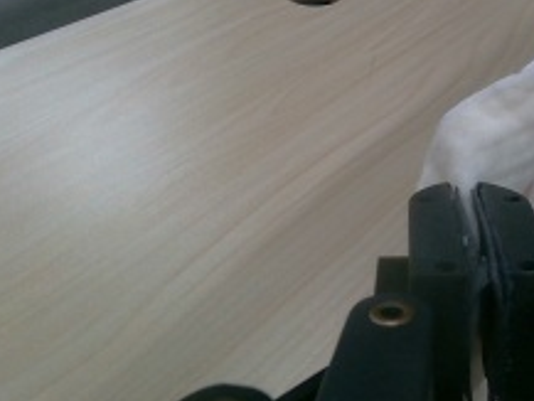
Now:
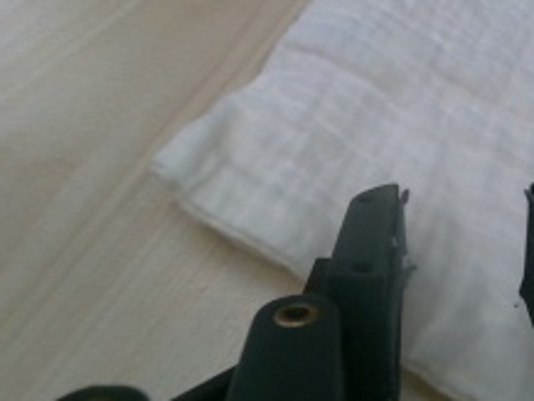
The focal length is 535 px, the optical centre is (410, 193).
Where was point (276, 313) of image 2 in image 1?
on the gripper
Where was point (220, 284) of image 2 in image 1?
out of view
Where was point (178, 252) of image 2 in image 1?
out of view
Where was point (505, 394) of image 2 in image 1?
out of view
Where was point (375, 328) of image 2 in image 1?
on the gripper
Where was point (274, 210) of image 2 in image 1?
out of view
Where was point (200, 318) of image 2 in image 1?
out of view
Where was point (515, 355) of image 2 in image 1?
out of view
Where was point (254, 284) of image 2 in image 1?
out of view
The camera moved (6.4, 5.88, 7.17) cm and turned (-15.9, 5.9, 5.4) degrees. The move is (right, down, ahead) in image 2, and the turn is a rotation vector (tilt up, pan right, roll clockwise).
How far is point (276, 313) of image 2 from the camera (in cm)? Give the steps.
In image 1: it moves with the camera, so can't triangulate
Depth by eye ≈ 6.9 cm
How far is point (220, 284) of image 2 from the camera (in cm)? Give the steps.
In image 1: out of view, so can't triangulate
Depth by eye ≈ 12.5 cm
